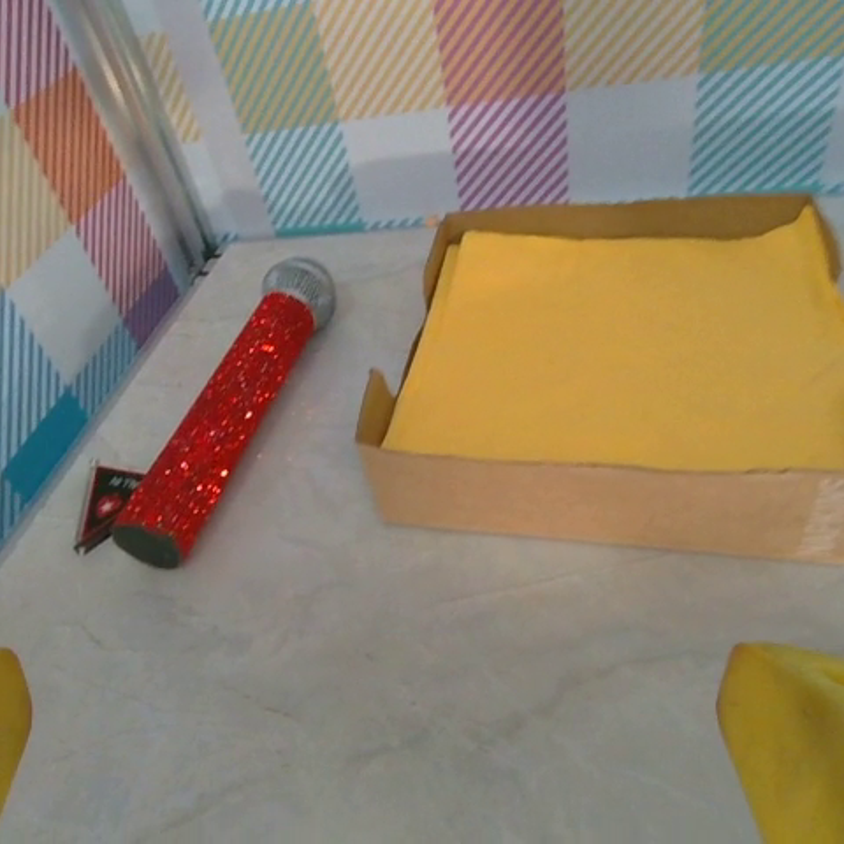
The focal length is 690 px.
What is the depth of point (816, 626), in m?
0.26
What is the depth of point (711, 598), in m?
0.28
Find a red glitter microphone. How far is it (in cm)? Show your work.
Location: (218, 431)
Edge pixels: (200, 394), (258, 430)
Size in pixels = sqrt((258 - 200)**2 + (430 - 394)**2) = 68 px
Physical size ~ 3.8 cm
Depth = focal length * physical size / size in pixels = 690 * 3.8 / 68 = 38.6 cm
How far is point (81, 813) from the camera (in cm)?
27.0
